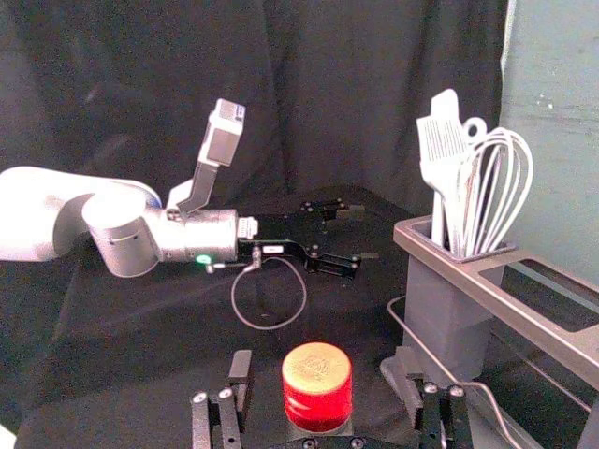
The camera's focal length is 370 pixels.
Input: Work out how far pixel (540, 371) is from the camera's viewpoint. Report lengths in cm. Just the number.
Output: 34.7
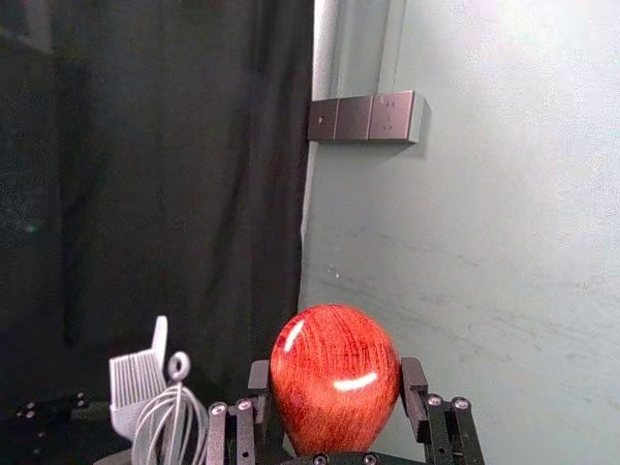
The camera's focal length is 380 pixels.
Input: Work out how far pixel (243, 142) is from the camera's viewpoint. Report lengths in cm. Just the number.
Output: 84.4
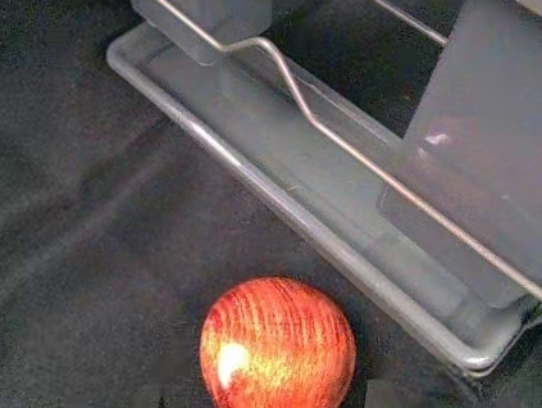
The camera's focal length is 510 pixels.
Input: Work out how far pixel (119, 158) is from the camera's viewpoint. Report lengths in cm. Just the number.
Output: 25.2
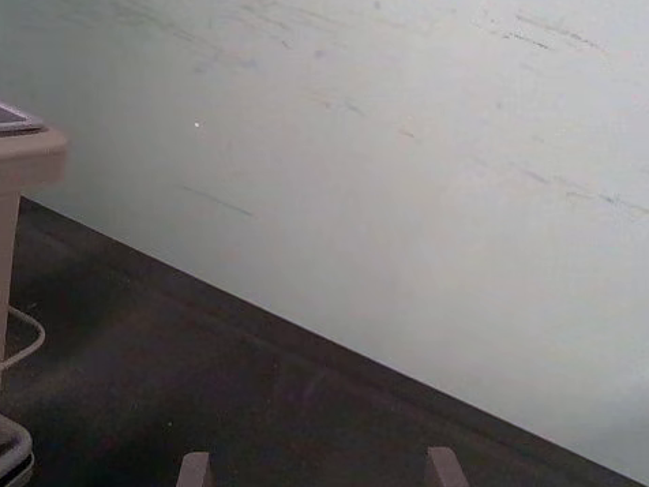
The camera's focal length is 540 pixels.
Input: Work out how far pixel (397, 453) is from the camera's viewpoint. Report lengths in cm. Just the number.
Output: 34.1
